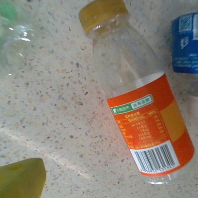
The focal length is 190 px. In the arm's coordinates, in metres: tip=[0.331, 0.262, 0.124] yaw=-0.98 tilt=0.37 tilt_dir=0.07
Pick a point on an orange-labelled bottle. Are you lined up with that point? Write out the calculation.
Orange-labelled bottle: at (140, 104)
Going straight down, the gripper lands at: (106, 114)
Offset right in the image: about 0.021 m
Offset up in the image: about 0.021 m
Image right, in the arm's axes = (cos(yaw), sin(yaw)) = (cos(-0.98), sin(-0.98)) = (0.557, -0.830)
Image up, in the arm's axes = (-sin(yaw), cos(yaw)) = (0.830, 0.557)
Move = offset right * image right + offset up * image up = 0.021 * (0.557, -0.830) + 0.021 * (0.830, 0.557) = (0.029, -0.006) m
Goal = tip + move = (0.331, 0.262) + (0.029, -0.006) = (0.360, 0.256) m
Length of the move = sqrt(0.029^2 + (-0.006)^2) = 0.030 m
Lined up (within 0.02 m)? 0.030 >= 0.02, so no
